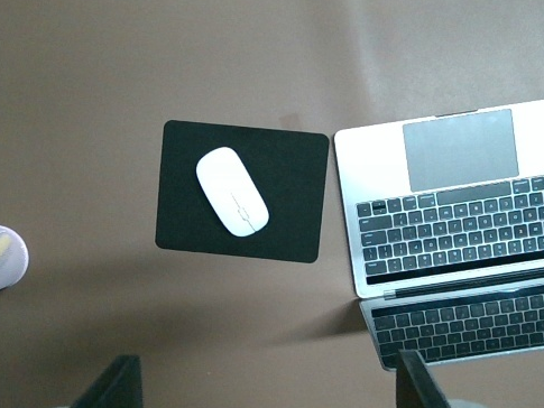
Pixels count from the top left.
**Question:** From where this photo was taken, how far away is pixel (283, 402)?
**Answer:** 0.55 meters.

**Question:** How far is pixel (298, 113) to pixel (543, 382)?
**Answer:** Estimated: 0.46 meters.

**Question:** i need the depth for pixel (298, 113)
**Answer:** About 0.53 meters.

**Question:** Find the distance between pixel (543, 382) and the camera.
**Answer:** 0.53 meters.

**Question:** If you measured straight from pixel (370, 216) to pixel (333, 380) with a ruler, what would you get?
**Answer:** approx 0.21 meters

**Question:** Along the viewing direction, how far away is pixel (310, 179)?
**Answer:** It's roughly 0.53 meters from the lens.

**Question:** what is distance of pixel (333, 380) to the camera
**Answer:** Looks like 0.55 meters.

